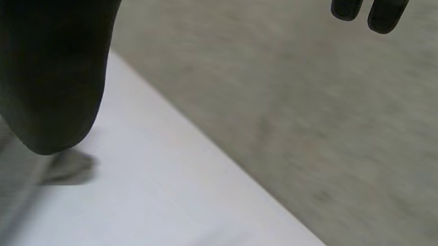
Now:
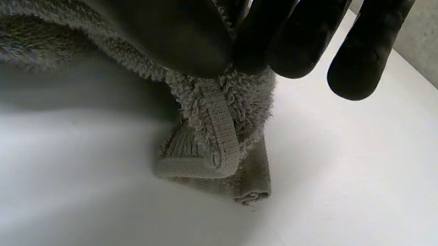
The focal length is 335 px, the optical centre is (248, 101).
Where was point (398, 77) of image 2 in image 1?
[255, 219]
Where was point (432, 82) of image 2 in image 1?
[291, 211]
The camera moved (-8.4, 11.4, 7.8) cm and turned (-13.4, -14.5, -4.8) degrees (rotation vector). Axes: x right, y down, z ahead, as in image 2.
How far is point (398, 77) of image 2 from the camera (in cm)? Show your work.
In image 1: (255, 219)
Lens distortion: small
With the camera's turn undone = (255, 219) rotated by (13.4, 14.5, 4.8) degrees = (333, 142)
Parallax in x = 333 − 398 = -65 px
Pixels from centre = 333 − 248 = 85 px
Depth = (focal length × move right − pixels from centre × move ahead) ÷ parallax = (335 × (-8.4) − 85 × 7.8) ÷ (-65) = (-2814 − 663) ÷ (-65) = -3477 ÷ (-65) = 53.5 cm
